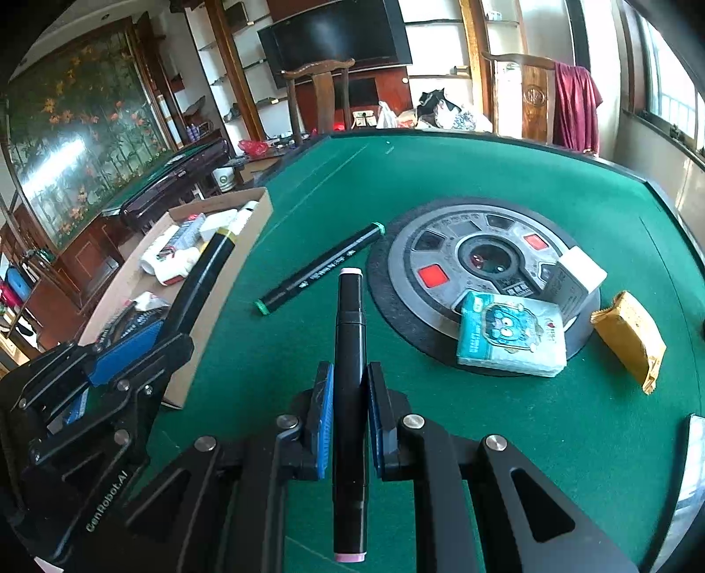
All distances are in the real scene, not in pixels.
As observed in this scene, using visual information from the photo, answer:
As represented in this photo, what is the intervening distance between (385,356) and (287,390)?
75mm

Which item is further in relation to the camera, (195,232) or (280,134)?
(280,134)

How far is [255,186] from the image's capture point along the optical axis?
469mm

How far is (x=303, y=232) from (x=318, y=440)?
0.279 meters

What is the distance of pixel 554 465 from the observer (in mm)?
106

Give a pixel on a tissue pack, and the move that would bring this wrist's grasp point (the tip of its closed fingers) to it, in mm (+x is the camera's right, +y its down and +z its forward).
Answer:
[513,332], offset (106, -15, 25)

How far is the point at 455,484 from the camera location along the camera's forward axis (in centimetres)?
5.3

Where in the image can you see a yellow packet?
(630,339)

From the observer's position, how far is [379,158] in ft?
1.462

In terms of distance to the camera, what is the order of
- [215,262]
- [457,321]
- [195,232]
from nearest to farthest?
[215,262]
[457,321]
[195,232]

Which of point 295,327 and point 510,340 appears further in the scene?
point 295,327

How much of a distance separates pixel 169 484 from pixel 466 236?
289 millimetres

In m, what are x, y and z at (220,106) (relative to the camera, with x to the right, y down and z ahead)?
(-1.410, -2.096, 2.159)

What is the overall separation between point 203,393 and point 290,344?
8.9 centimetres

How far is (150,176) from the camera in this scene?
4.624ft

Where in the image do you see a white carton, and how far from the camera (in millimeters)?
[573, 277], 139 millimeters

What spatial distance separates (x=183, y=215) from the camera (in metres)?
0.385

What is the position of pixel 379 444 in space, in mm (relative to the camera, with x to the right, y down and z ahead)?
(9, 44, 74)

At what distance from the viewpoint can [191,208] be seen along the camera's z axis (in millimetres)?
375

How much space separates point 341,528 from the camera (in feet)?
0.263
